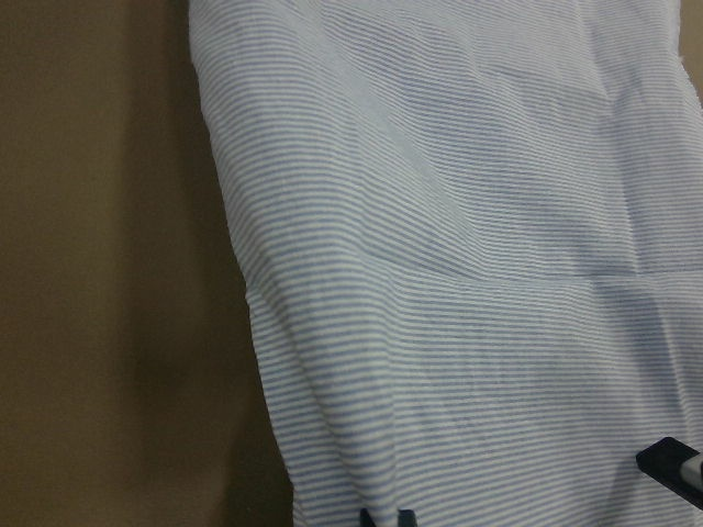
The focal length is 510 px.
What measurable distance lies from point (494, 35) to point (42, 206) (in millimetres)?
241

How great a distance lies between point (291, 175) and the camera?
157 mm

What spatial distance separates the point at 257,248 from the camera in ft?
0.520

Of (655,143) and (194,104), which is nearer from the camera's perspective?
(194,104)

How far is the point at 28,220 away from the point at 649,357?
0.926 feet

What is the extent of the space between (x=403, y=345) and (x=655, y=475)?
139 mm

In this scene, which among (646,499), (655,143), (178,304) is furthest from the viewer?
(655,143)

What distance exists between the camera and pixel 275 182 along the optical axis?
15.7 cm

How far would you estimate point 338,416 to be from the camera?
144mm

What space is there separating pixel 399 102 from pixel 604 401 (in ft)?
0.559

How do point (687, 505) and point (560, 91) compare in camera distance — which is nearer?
point (687, 505)

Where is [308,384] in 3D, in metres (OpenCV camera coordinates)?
(-0.013, 0.036, 0.157)

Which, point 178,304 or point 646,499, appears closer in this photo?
point 178,304

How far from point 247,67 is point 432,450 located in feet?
0.484

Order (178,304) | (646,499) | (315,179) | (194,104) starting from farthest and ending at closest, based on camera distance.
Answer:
(646,499) → (194,104) → (178,304) → (315,179)

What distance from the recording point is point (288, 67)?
0.552 ft

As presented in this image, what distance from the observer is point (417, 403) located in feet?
0.621

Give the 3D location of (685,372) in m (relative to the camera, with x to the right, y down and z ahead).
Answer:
(0.172, 0.055, 0.262)

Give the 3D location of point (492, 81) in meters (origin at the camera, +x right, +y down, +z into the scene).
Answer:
(0.075, -0.098, 0.271)

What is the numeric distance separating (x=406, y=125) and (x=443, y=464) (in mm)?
146

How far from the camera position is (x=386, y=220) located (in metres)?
0.186

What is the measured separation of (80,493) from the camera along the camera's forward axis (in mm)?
158

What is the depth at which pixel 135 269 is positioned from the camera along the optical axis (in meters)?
0.180
